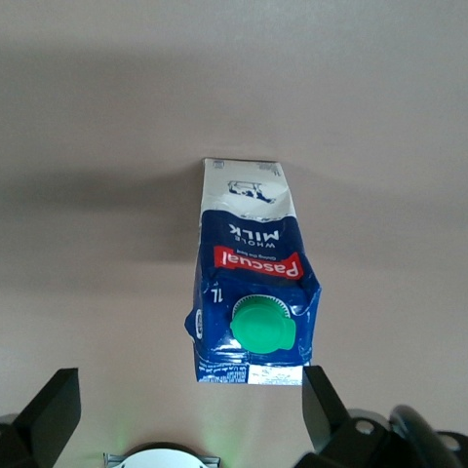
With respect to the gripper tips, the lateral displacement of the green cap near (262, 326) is 3.6 centimetres to the right.
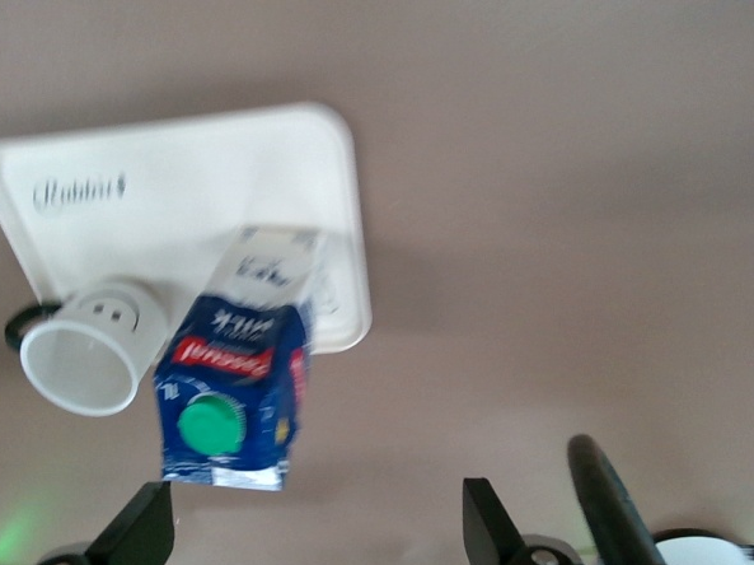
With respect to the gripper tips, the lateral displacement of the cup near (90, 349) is 22.4 centimetres to the left.
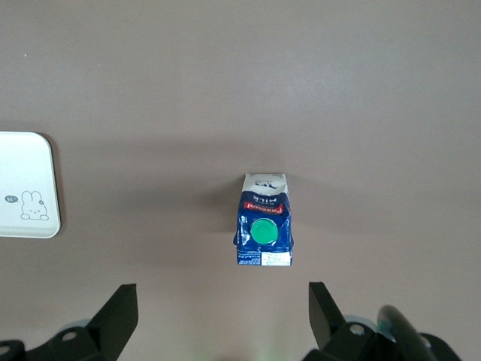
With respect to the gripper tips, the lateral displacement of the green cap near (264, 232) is 4.1 centimetres to the right.
